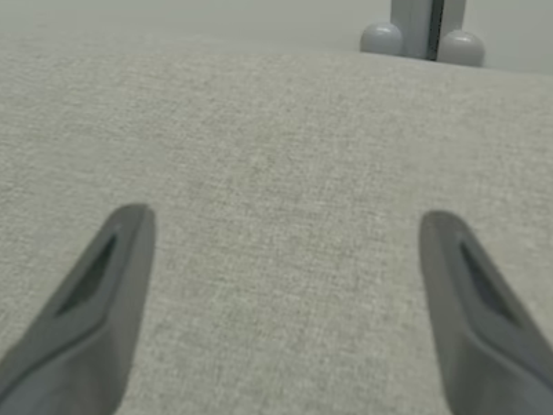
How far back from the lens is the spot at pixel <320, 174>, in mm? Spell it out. Two hundred thirty-four millimetres.
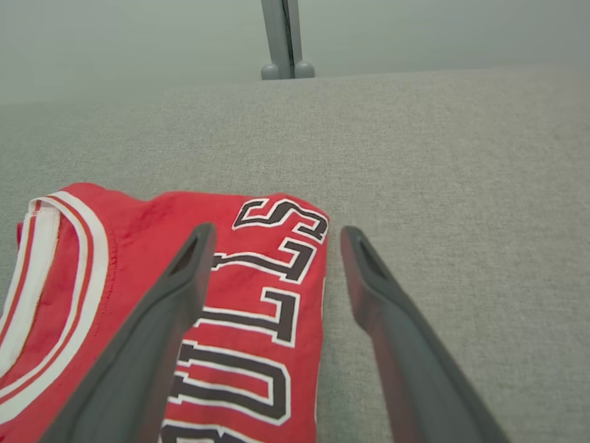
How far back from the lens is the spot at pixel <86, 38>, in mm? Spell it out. Six hundred twenty-nine millimetres.
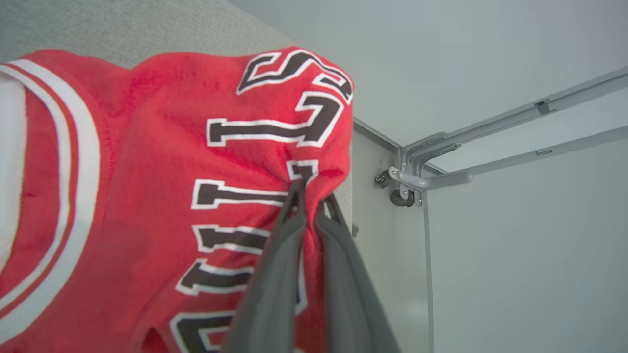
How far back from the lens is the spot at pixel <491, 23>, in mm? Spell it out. Four hundred seventy-five millimetres.
